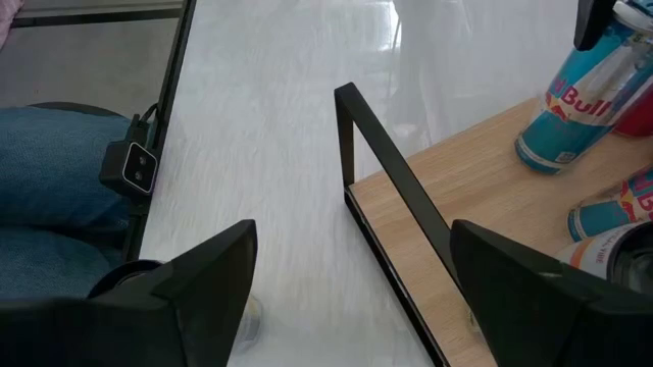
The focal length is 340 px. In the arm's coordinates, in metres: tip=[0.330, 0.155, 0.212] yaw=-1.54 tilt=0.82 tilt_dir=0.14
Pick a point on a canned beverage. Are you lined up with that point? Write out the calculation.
Canned beverage: at (613, 255)
Spot straight below the gripper: (365, 307)
Gap right in the picture ≈ 0.097 m
Gap up in the picture ≈ -0.001 m
Picture right, in the arm's axes = (cos(yaw), sin(yaw)) = (cos(-1.54), sin(-1.54)) = (0.031, -1.000)
Picture up, in the arm's axes = (-sin(yaw), cos(yaw)) = (1.000, 0.031)
Move = gap right × picture right + gap up × picture up = 0.097 × (0.031, -1.000) + (-0.001) × (1.000, 0.031) = (0.002, -0.097) m
New position = tip + move = (0.330, 0.155) + (0.002, -0.097) = (0.332, 0.058) m
Length of the move = √(0.002² + (-0.097)²) = 0.097 m
Lined up (within 0.02 m)? 0.097 ≥ 0.02, so no
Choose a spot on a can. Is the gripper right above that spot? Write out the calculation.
Can: at (604, 72)
Spot straight below the gripper: (365, 307)
Gap right in the picture ≈ 0.159 m
Gap up in the picture ≈ 0.122 m
Picture right, in the arm's axes = (cos(yaw), sin(yaw)) = (cos(-1.54), sin(-1.54)) = (0.031, -1.000)
Picture up, in the arm's axes = (-sin(yaw), cos(yaw)) = (1.000, 0.031)
Move = gap right × picture right + gap up × picture up = 0.159 × (0.031, -1.000) + 0.122 × (1.000, 0.031) = (0.127, -0.155) m
New position = tip + move = (0.330, 0.155) + (0.127, -0.155) = (0.457, 0.000) m
Length of the move = √(0.127² + (-0.155)²) = 0.200 m
Lined up (within 0.02 m)? 0.200 ≥ 0.02, so no
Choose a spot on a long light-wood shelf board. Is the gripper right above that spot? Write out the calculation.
Long light-wood shelf board: at (486, 190)
Spot straight below the gripper: (365, 307)
Gap right in the picture ≈ 0.109 m
Gap up in the picture ≈ 0.089 m
Picture right, in the arm's axes = (cos(yaw), sin(yaw)) = (cos(-1.54), sin(-1.54)) = (0.031, -1.000)
Picture up, in the arm's axes = (-sin(yaw), cos(yaw)) = (1.000, 0.031)
Move = gap right × picture right + gap up × picture up = 0.109 × (0.031, -1.000) + 0.089 × (1.000, 0.031) = (0.092, -0.106) m
New position = tip + move = (0.330, 0.155) + (0.092, -0.106) = (0.422, 0.049) m
Length of the move = √(0.092² + (-0.106)²) = 0.140 m
Lined up (within 0.02 m)? 0.140 ≥ 0.02, so no
